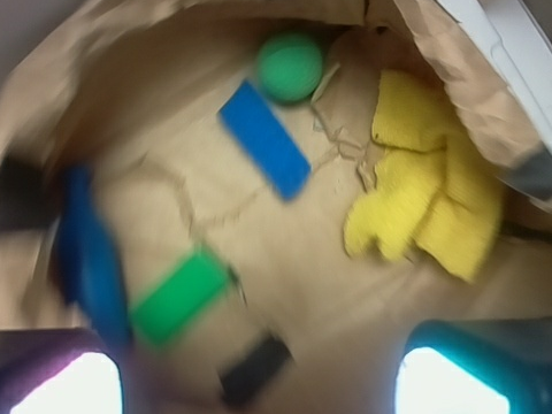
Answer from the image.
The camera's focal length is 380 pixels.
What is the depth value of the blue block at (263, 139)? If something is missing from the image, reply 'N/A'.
22.7 cm
